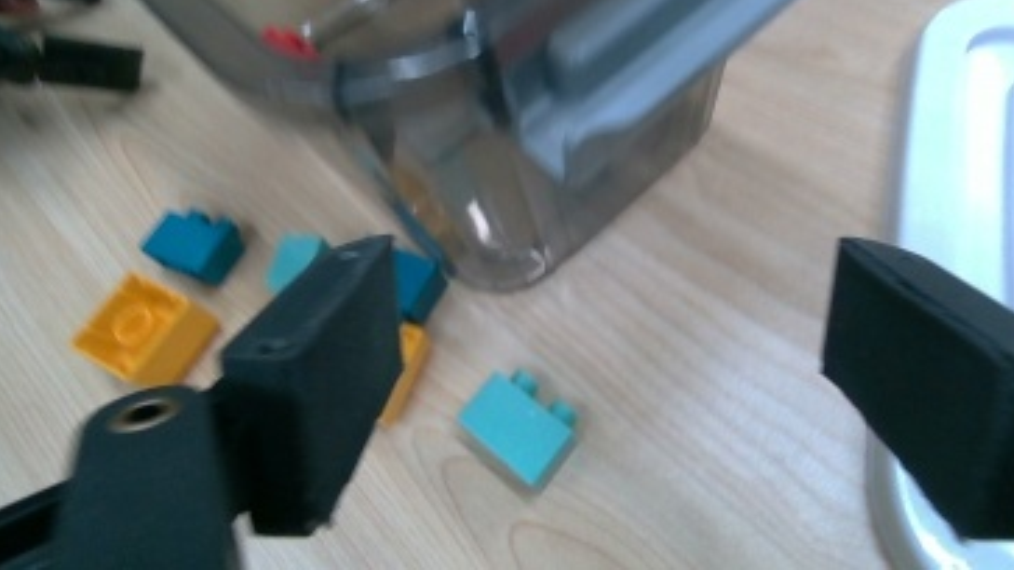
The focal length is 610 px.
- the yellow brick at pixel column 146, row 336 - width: 38 millimetres.
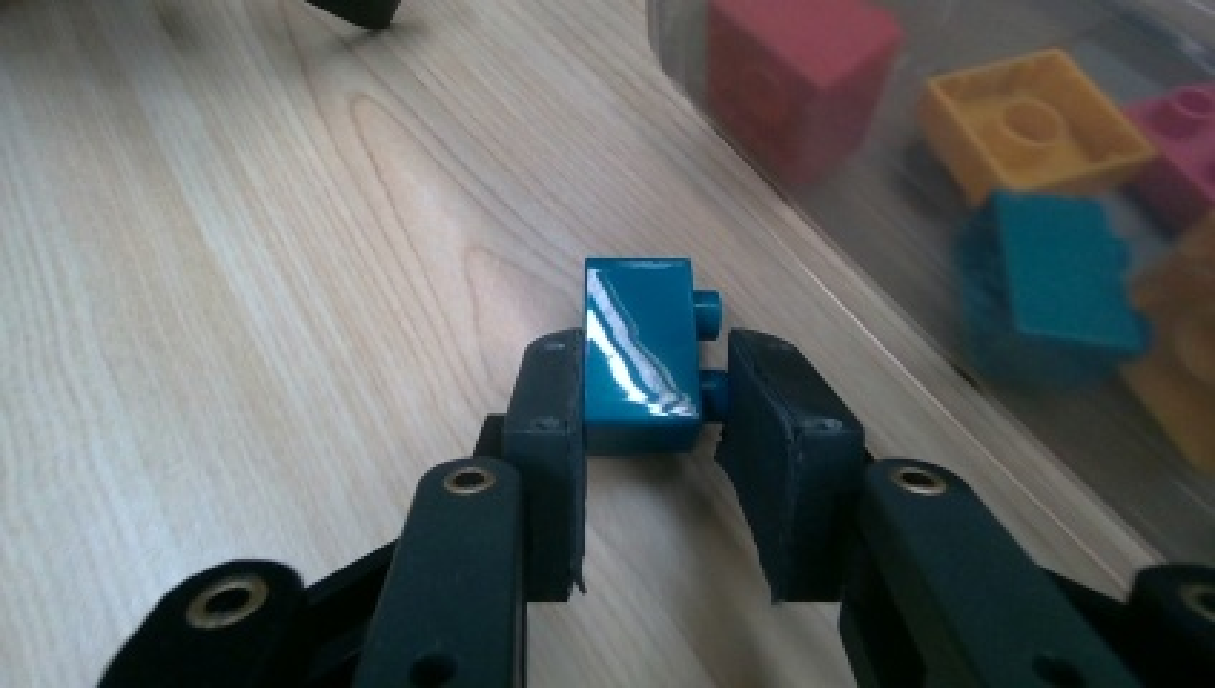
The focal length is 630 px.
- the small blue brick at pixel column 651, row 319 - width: 16 millimetres.
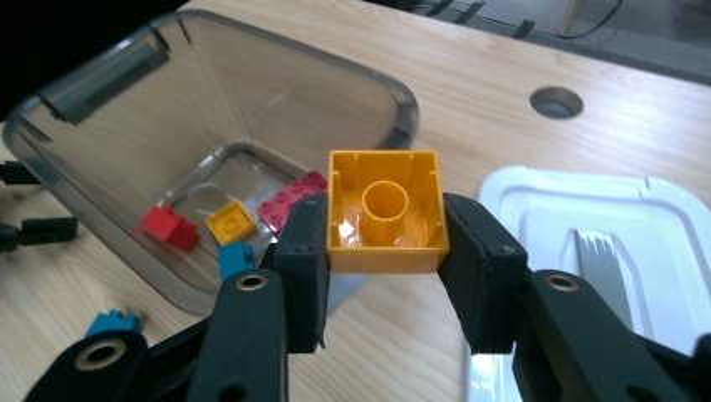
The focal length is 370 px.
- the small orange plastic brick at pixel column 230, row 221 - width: 31 millimetres.
